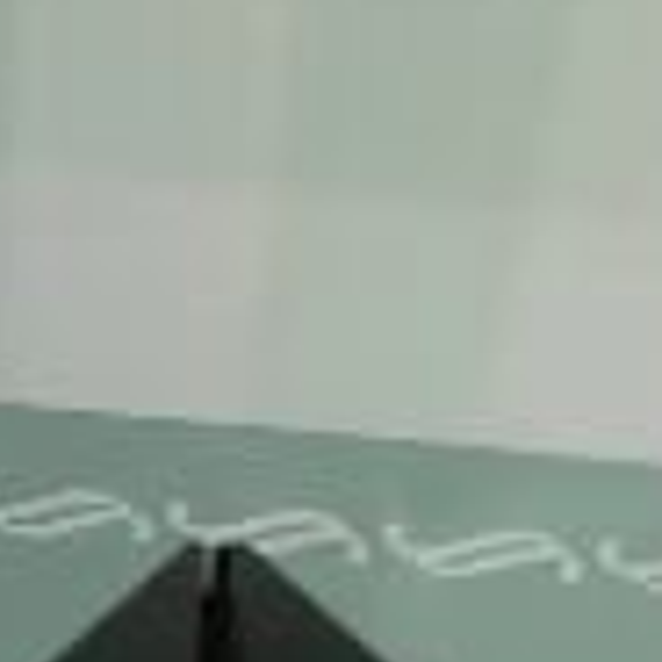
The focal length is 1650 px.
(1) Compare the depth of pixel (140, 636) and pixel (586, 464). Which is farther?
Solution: pixel (586, 464)
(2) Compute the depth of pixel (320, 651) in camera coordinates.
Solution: 161 mm
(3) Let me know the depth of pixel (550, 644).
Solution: 301 mm
